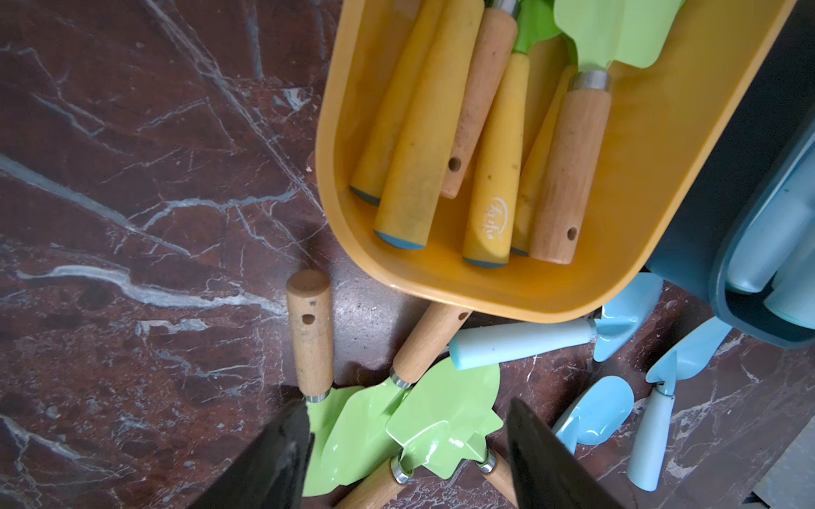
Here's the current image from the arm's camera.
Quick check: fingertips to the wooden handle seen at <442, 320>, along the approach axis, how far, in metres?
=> 0.082m more.
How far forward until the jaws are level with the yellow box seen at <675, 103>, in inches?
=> 3.9in or so.
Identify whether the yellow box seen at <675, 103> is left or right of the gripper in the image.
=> right
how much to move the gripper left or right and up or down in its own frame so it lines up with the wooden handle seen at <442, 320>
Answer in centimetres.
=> To line the gripper up with the wooden handle seen at <442, 320> in its own frame, it should move 2.3cm to the right and 3.0cm down.
